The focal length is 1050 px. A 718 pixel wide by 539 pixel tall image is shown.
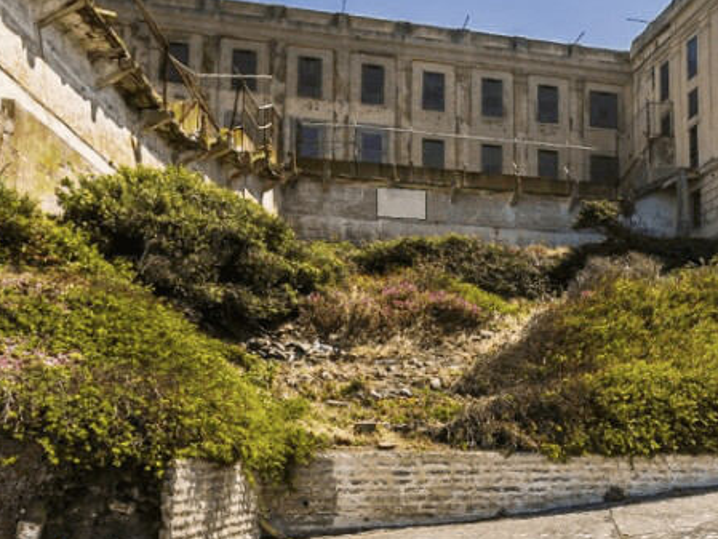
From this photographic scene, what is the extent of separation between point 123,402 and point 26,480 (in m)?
1.02

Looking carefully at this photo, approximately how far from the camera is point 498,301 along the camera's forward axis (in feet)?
67.7

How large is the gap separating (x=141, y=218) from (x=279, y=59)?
25.1 metres

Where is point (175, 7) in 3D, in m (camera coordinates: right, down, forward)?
(-6.29, -9.46, 40.49)

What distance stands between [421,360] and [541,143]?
2633 centimetres

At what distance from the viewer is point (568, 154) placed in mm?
41553

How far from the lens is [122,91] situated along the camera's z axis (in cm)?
2104

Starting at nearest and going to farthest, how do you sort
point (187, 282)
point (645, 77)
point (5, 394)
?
point (5, 394) < point (187, 282) < point (645, 77)

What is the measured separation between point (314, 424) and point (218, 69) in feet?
96.8

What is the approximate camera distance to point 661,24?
129ft

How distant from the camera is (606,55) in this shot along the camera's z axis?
41.8m

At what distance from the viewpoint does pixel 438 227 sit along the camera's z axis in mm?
33165

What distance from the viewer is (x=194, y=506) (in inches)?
402

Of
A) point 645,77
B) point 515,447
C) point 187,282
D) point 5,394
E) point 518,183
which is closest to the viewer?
point 5,394

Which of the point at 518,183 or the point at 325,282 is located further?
the point at 518,183

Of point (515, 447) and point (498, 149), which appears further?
point (498, 149)

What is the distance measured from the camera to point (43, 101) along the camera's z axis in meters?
17.2

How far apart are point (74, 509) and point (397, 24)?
110ft

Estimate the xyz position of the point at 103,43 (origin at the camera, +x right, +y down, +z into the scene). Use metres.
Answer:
(-4.06, -3.76, 18.99)

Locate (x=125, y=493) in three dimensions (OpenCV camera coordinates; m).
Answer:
(-1.94, 1.96, 10.03)

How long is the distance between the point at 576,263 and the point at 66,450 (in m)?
18.1

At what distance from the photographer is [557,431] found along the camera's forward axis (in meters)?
12.6

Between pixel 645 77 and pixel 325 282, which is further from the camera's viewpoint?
pixel 645 77
